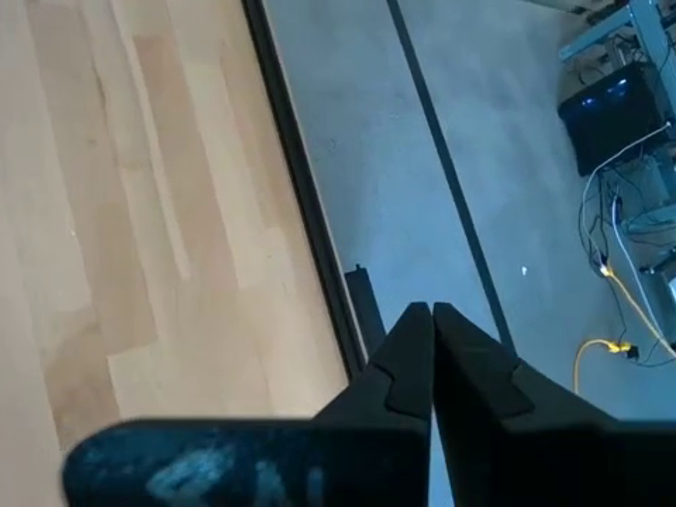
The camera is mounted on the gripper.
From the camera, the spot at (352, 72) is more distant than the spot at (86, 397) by 1.4 meters.
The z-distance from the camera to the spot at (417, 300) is 1.7 meters.
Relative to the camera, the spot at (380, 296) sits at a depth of 1.7 meters.
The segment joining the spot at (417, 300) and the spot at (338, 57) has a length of 1.0 meters.
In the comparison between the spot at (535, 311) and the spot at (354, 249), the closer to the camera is the spot at (354, 249).
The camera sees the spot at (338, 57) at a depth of 1.8 meters.
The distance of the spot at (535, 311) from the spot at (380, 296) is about 0.9 meters.
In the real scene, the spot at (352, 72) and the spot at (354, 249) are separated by 0.8 meters, point to point.
